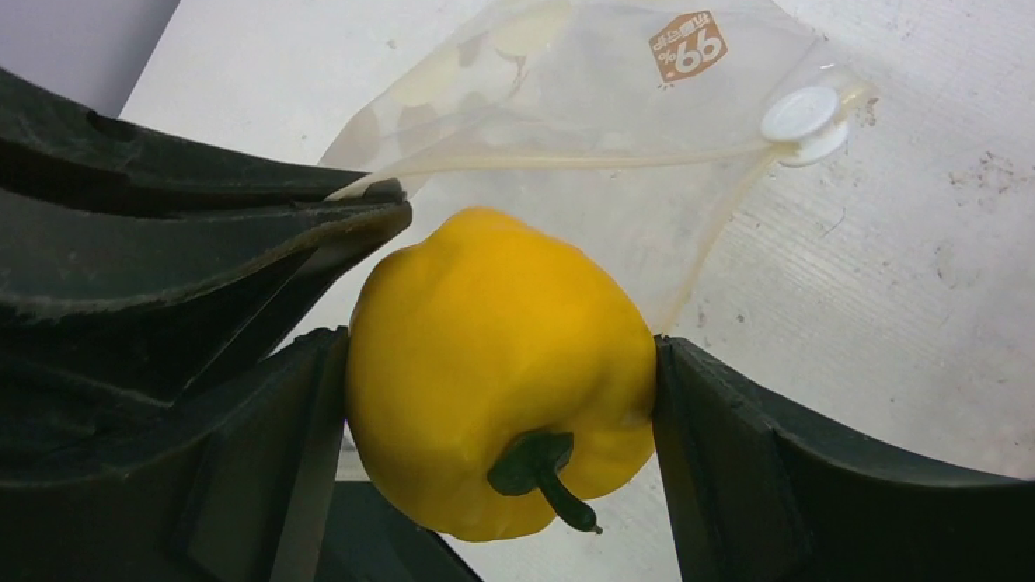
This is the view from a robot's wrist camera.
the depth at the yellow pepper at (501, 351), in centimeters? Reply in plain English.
From the lens, the yellow pepper at (501, 351) is about 12.0 cm away.
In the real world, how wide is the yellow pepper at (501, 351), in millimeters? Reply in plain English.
The real-world width of the yellow pepper at (501, 351) is close to 67 mm.
